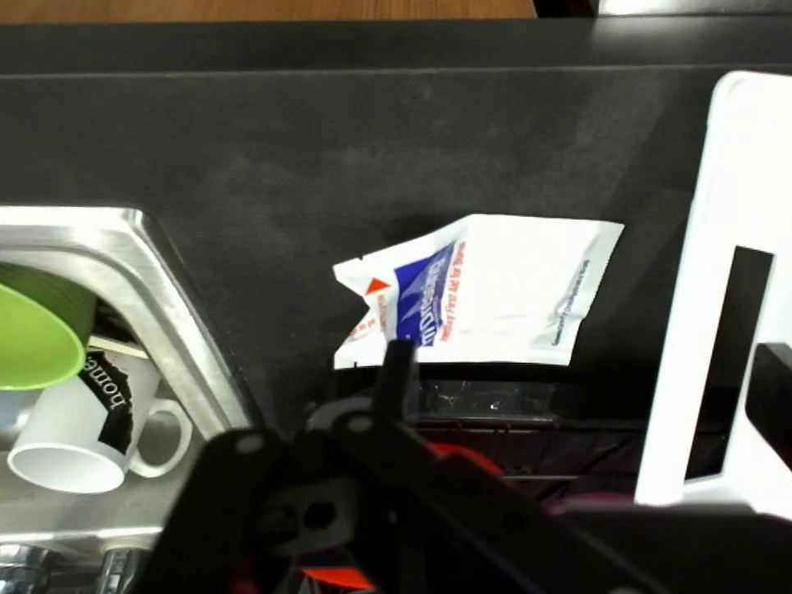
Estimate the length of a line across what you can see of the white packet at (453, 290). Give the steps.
True size ≈ 12.4 cm
Opposite edges: (356, 292), (597, 288)
Size in pixels = √((597 − 356)² + (292 − 288)²) = 241 px
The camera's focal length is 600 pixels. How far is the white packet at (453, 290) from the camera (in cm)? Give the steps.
Distance from the camera = focal length × true size ÷ size in pixels = 600 × 12.4 ÷ 241 = 30.9 cm
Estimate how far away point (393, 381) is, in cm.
13.0
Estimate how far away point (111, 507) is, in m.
0.550
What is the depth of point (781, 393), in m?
0.144
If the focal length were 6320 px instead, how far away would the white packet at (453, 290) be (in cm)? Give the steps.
Distance from the camera = focal length × true size ÷ size in pixels = 6320 × 12.4 ÷ 241 = 325.2 cm
